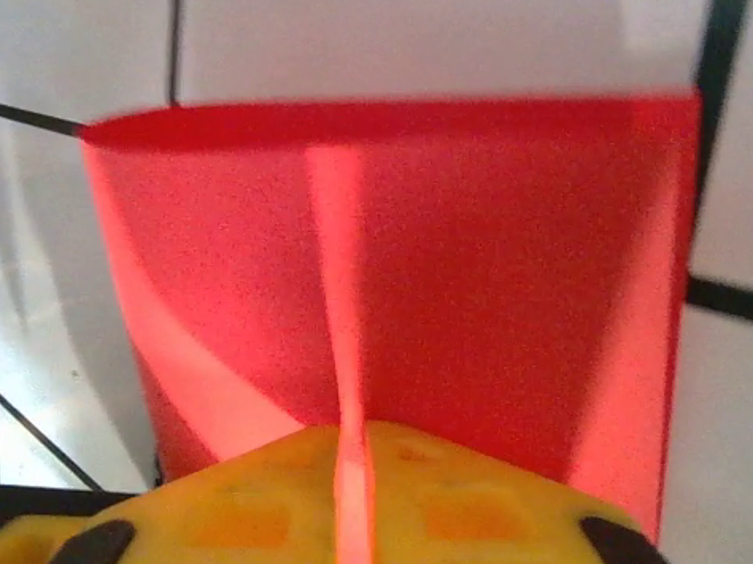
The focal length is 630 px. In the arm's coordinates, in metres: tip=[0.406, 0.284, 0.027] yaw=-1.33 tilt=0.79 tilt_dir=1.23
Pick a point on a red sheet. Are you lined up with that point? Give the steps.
Red sheet: pixel (480, 266)
Spot straight below the gripper: (402, 429)
Offset right in the image ~ 0.020 m
Offset up in the image ~ 0.029 m
Image right, in the arm's axes = (cos(yaw), sin(yaw)) = (cos(-1.33), sin(-1.33)) = (0.238, -0.971)
Image up, in the arm's axes = (-sin(yaw), cos(yaw)) = (0.971, 0.238)
Move = offset right * image right + offset up * image up = 0.020 * (0.238, -0.971) + 0.029 * (0.971, 0.238) = (0.033, -0.013) m
Goal = tip + move = (0.406, 0.284) + (0.033, -0.013) = (0.439, 0.271) m
Distance to move = sqrt(0.033**2 + (-0.013)**2) = 0.035 m
Lined up (within 0.02 m)? 0.035 >= 0.02, so no
